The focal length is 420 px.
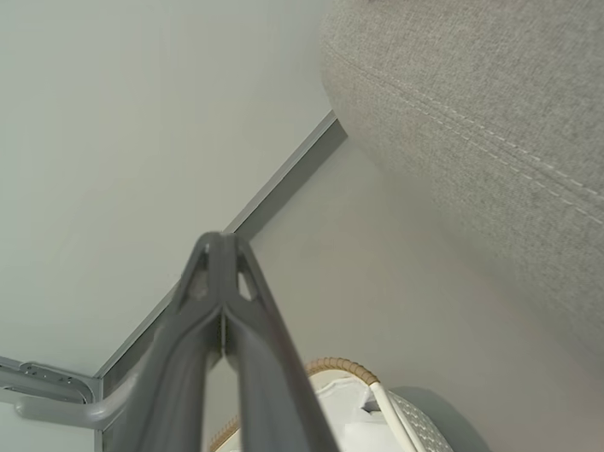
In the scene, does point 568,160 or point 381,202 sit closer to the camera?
point 568,160

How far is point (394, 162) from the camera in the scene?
0.315 metres

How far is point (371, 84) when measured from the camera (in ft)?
0.982

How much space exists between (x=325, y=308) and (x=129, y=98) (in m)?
0.430

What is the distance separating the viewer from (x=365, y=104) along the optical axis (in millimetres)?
313

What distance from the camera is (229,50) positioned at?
59.7cm

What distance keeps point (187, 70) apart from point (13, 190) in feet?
1.091

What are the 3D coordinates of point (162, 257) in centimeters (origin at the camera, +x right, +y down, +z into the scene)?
(-26.1, 6.3, 76.2)

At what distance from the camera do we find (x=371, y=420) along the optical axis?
1.493ft

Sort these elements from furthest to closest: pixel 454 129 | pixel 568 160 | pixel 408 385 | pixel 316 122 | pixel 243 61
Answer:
pixel 316 122 > pixel 243 61 > pixel 408 385 > pixel 454 129 > pixel 568 160

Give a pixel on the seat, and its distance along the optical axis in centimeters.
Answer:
[559,101], 19.0 centimeters

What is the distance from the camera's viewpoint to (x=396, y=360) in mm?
553

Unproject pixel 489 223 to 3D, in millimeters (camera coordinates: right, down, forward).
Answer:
(93, -1, 236)

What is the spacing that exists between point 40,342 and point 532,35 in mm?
897

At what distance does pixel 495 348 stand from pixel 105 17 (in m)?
0.609

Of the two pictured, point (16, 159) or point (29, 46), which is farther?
point (16, 159)

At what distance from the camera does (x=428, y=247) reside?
1.939ft

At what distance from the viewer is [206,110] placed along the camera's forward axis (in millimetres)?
634
